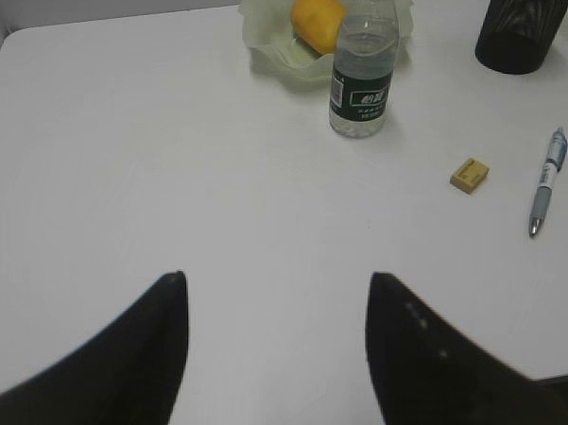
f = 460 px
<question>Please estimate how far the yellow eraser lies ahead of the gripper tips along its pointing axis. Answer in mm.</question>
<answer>In the gripper's forward direction, the gap from the tips to the yellow eraser measures 319 millimetres.</answer>
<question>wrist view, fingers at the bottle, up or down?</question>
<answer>To face the bottle head-on, the arm should shift in its camera frame up.</answer>
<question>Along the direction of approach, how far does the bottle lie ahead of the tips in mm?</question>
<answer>Moving straight along its axis, the tool tip reaches the level of the bottle after 334 millimetres.</answer>
